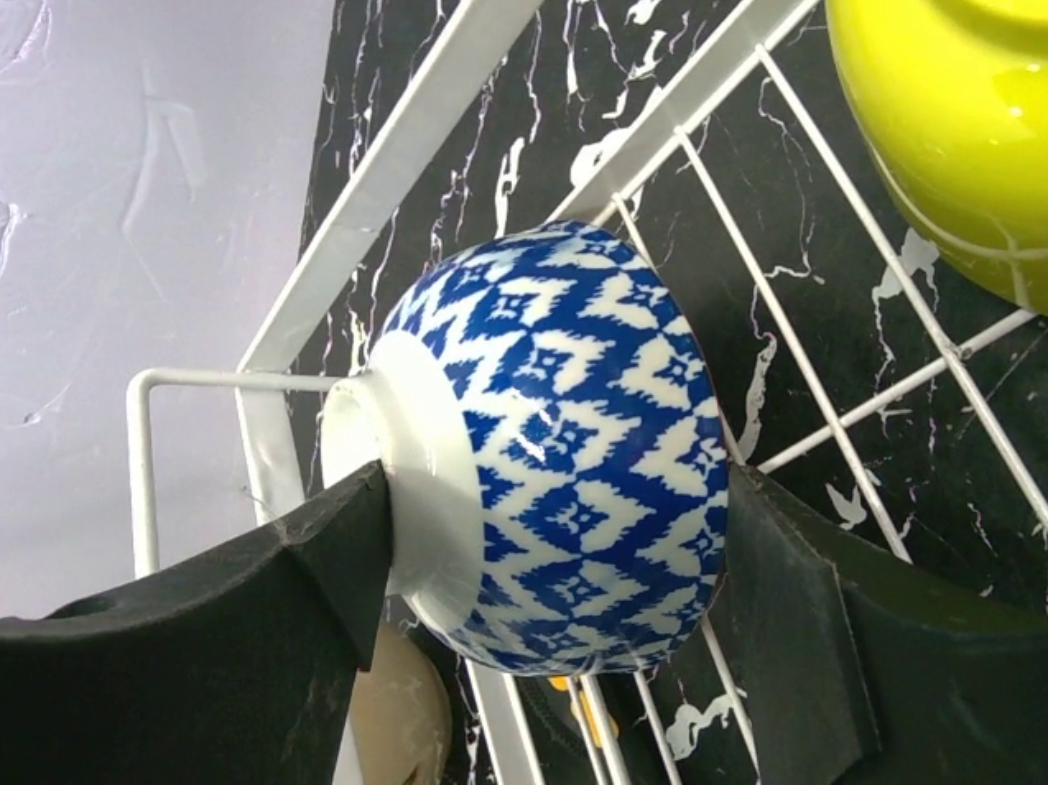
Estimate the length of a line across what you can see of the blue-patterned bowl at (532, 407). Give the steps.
Real size ≈ 10.0 cm
Opposite edges: (431, 272), (659, 659)
Apparent size = √((659 − 431)² + (659 − 272)²) = 449 px
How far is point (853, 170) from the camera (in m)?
0.194
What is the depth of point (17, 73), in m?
0.363
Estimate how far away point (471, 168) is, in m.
0.321
